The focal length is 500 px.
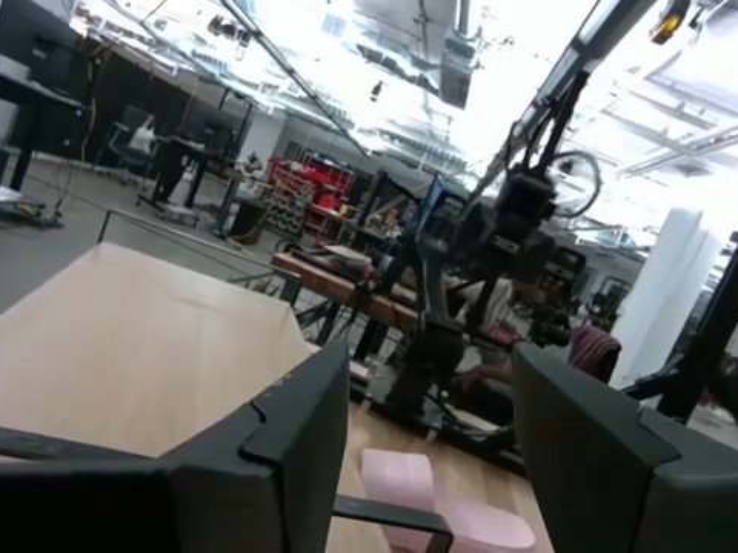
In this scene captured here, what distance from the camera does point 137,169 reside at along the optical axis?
5.167m

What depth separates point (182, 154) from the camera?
5214mm

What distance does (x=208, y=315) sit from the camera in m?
0.430

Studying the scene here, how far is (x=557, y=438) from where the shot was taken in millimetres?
79

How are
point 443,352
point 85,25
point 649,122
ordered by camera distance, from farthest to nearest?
point 85,25 → point 649,122 → point 443,352

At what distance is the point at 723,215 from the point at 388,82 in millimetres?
3273

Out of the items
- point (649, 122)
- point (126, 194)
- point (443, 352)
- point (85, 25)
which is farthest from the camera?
point (126, 194)

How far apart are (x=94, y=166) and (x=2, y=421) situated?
18.375 feet

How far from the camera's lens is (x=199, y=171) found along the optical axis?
5.196m

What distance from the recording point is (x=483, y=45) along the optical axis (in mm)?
4204

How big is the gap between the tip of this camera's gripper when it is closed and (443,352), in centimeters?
65.3

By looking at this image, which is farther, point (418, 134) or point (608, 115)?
point (418, 134)

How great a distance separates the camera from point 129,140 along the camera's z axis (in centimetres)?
507.4

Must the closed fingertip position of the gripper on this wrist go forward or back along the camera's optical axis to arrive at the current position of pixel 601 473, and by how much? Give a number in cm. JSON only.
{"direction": "back", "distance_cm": 4.3}

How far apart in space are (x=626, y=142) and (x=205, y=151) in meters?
4.068

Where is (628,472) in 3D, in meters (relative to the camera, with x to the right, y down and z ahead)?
(0.032, 0.024, 0.060)

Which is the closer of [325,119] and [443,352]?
[443,352]

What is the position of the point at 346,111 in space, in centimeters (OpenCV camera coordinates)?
(-22.6, -170.4, 516.6)

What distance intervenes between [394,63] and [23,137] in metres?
3.287

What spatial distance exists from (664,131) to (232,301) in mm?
4563

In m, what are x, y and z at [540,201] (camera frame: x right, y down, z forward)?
(0.197, -0.086, 0.564)

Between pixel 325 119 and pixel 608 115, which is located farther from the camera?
pixel 325 119

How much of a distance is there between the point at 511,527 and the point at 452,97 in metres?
4.767

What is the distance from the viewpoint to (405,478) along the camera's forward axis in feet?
1.569

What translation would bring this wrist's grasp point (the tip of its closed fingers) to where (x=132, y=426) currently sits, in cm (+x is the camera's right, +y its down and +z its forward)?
(-12.7, 5.1, 13.1)

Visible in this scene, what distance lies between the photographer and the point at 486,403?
752 millimetres

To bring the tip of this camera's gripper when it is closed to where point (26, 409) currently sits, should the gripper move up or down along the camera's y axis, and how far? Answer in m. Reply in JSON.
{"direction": "down", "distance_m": 0.037}
